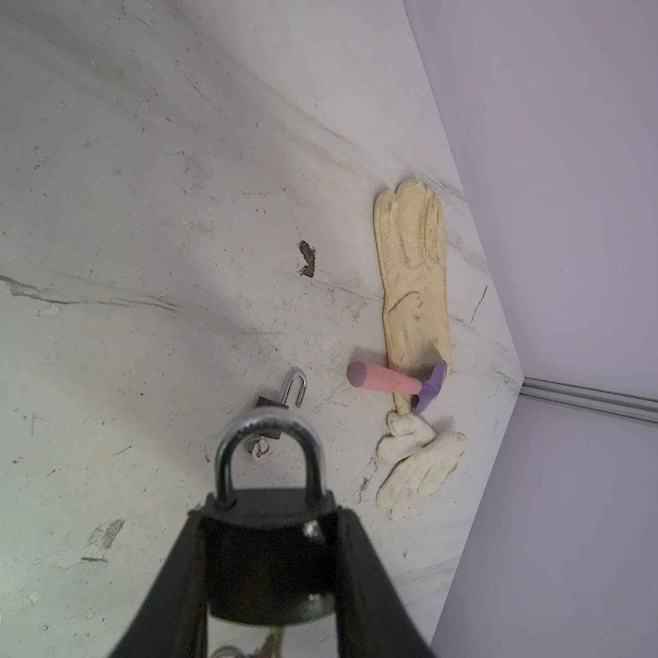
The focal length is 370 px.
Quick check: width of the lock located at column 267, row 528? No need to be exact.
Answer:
3 cm.
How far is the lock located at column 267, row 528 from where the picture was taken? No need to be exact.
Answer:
8 cm.
